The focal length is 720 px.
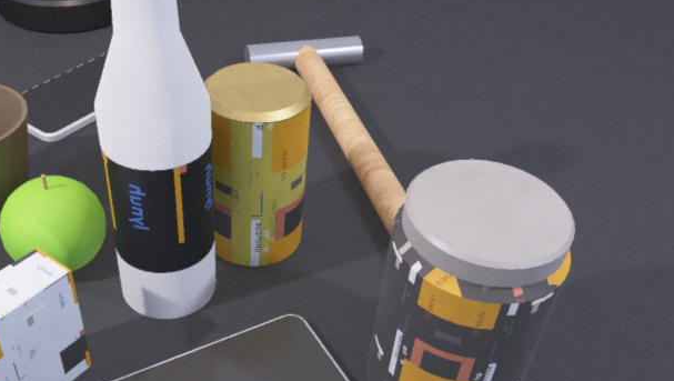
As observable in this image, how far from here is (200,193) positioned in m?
0.395

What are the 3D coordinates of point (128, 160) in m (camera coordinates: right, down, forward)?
(-0.107, -0.015, 0.365)

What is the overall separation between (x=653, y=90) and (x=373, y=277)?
15.73 inches

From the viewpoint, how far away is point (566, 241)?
1.060 ft

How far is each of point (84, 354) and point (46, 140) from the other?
9.30 inches

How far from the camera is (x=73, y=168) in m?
0.548

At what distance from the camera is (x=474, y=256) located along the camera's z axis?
1.017 feet

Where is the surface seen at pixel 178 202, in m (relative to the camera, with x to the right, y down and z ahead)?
(-0.086, 0.007, 0.386)

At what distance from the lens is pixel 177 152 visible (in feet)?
1.203

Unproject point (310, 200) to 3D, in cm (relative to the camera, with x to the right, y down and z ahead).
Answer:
(-2.0, 0.8, 54.2)

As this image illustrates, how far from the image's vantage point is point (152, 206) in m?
0.382

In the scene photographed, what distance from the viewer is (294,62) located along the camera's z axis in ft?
2.229

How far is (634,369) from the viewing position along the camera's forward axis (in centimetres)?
44.3

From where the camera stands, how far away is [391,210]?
1.661 feet
